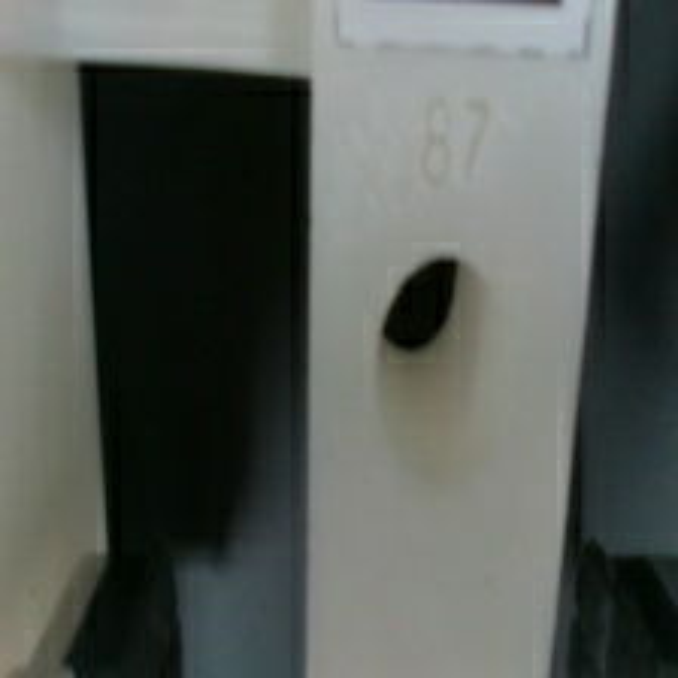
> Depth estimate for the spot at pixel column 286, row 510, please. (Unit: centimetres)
Around 9.0 cm
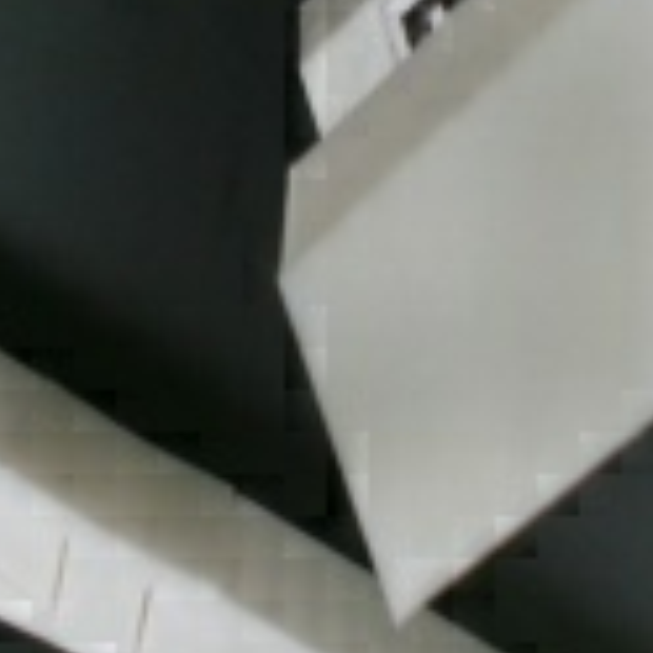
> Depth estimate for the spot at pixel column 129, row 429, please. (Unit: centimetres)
Around 21.4 cm
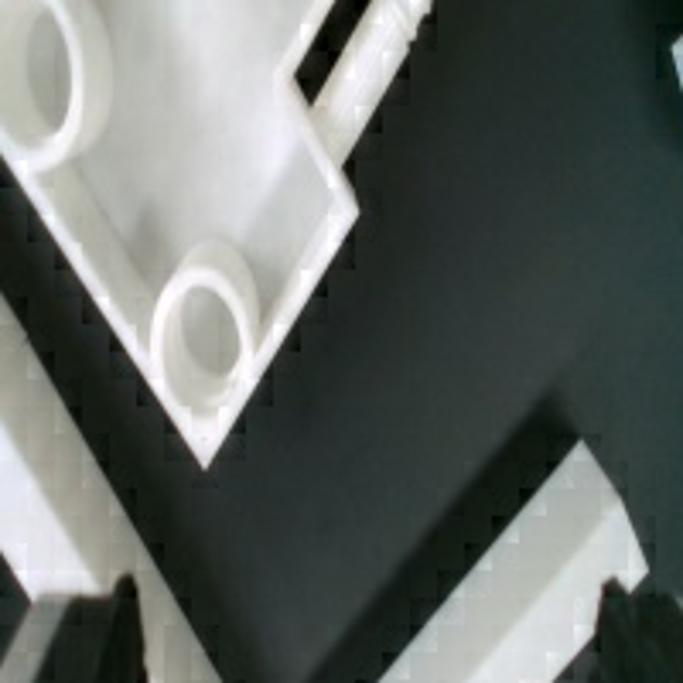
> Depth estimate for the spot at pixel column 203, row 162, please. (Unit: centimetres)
Around 19.0 cm
